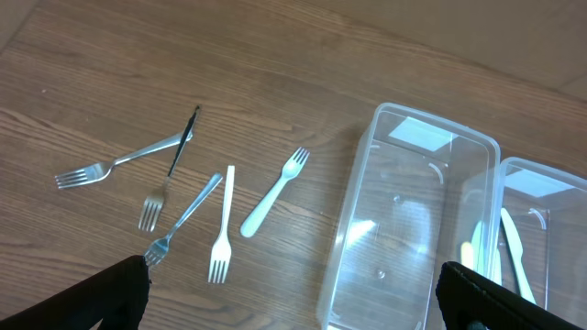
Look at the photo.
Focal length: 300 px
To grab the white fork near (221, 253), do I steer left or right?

left

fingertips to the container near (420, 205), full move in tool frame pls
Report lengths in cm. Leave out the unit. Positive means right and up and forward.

20.3, -19.7, 33.2

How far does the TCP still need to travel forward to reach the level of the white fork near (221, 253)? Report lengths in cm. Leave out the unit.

25.2

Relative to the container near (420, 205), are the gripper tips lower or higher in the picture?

lower

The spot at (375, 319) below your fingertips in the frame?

yes

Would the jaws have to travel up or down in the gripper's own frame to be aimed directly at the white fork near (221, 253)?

down

